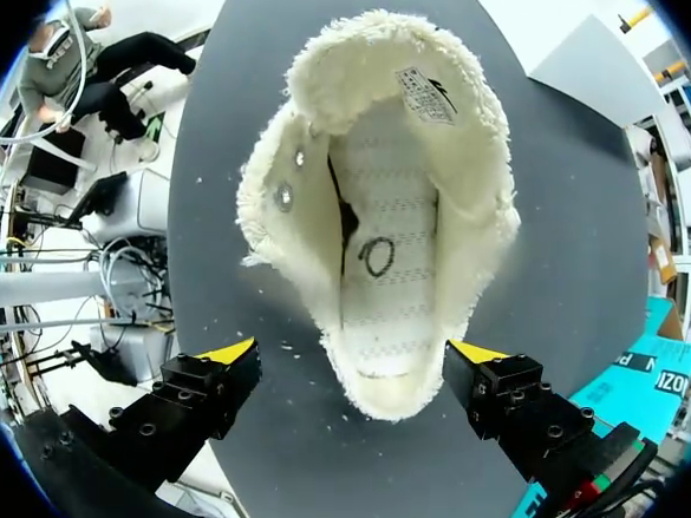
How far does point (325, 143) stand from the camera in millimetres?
112

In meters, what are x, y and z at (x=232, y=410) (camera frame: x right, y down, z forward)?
(-0.045, 0.059, 0.077)

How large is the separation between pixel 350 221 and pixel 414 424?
170 millimetres

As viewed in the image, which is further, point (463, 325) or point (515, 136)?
point (515, 136)

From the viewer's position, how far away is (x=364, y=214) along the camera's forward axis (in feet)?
0.529

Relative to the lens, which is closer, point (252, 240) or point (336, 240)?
point (252, 240)

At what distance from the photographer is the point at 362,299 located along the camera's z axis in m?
0.160

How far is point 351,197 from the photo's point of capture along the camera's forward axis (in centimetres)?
16.2

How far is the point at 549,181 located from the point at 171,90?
65.26 inches

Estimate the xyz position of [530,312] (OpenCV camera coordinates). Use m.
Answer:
(0.162, 0.047, 0.171)

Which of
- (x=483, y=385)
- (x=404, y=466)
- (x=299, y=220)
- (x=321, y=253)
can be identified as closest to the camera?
(x=483, y=385)

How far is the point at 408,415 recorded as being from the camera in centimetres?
12.3

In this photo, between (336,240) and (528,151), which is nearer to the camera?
(336,240)

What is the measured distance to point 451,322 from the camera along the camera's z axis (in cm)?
11.4

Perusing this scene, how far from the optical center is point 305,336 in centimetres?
16.9

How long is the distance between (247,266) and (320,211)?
8.2 cm

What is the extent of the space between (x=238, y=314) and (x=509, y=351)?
22.3 cm

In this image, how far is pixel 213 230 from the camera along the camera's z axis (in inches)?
6.68

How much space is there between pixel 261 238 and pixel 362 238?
3.65 inches

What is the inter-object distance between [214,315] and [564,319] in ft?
1.039

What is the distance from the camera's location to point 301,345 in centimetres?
16.9

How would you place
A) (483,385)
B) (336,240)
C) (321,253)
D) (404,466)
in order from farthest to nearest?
1. (404,466)
2. (336,240)
3. (321,253)
4. (483,385)

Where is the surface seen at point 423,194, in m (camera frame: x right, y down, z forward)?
(0.054, -0.045, 0.164)
